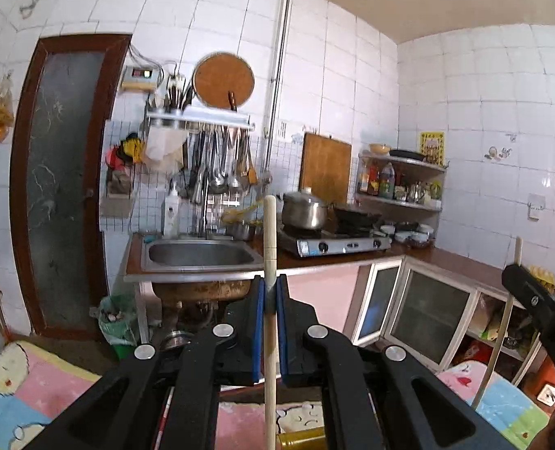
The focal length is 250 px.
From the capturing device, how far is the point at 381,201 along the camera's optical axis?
1.902 m

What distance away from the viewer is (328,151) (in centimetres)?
170.1

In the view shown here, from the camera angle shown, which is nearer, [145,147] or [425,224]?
[145,147]

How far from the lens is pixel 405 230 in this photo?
1867 mm

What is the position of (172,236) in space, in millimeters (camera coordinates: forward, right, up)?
(1240, -551, -62)

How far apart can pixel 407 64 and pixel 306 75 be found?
4.192 feet

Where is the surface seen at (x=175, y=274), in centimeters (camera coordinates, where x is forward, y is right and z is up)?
(80.7, -34.9, -17.2)

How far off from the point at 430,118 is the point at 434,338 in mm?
1754

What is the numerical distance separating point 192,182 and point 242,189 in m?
0.281

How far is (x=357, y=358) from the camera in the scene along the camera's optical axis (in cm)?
6.3

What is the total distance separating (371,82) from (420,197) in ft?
3.512

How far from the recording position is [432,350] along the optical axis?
3.992ft

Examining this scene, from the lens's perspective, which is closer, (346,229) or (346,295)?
(346,295)

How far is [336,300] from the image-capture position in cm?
133.0

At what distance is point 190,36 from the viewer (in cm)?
109.9

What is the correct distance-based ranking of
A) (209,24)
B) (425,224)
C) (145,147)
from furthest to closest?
(425,224) > (209,24) > (145,147)

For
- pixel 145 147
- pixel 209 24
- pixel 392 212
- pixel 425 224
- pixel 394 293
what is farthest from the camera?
pixel 392 212

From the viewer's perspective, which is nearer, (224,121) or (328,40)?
(224,121)

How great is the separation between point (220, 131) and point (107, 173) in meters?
0.660

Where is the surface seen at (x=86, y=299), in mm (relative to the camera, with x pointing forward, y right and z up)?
(1142, -1142, -455)

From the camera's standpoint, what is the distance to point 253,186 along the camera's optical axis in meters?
1.452

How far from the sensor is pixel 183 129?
1.138 meters

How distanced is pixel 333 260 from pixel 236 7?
1.678 meters
